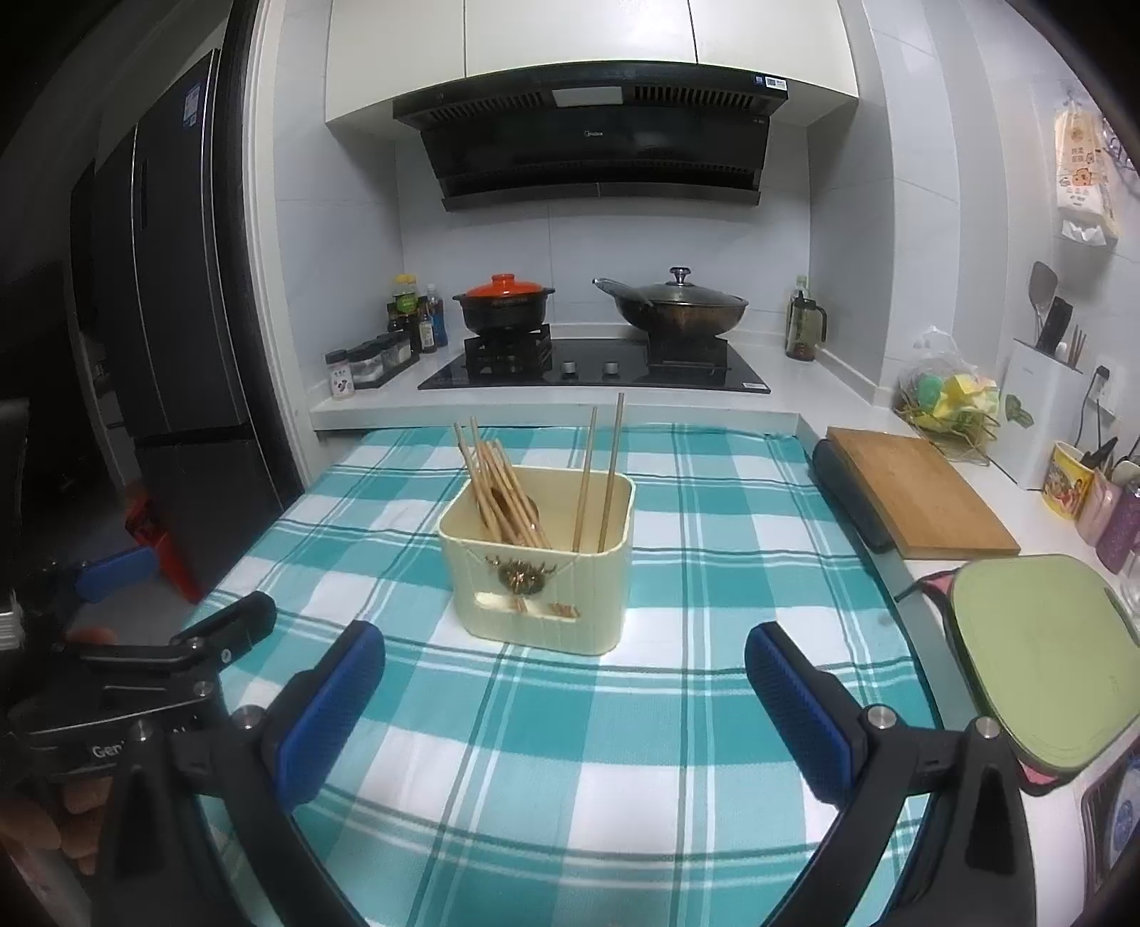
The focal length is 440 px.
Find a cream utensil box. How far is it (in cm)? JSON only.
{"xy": [556, 600], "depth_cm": 35.3}
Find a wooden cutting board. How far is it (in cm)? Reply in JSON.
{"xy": [932, 513], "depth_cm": 39.2}
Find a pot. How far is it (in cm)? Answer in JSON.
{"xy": [508, 304], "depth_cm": 92.4}
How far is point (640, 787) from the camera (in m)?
0.27
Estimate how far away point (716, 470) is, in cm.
65.5
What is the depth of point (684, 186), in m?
0.92
